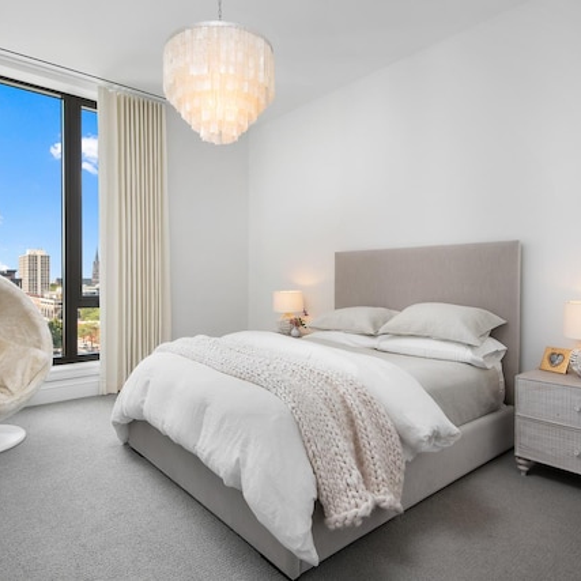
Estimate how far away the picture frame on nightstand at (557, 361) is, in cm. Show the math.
Edge pixels: (541, 358), (569, 362)
True span ≈ 15.4 cm
Span in pixels = √((569 - 541)² + (362 - 358)²) = 28 px
Focal length ≈ 440 px
Distance = focal length · true span / span in pixels = 440 · 15.4 / 28 = 242.0 cm
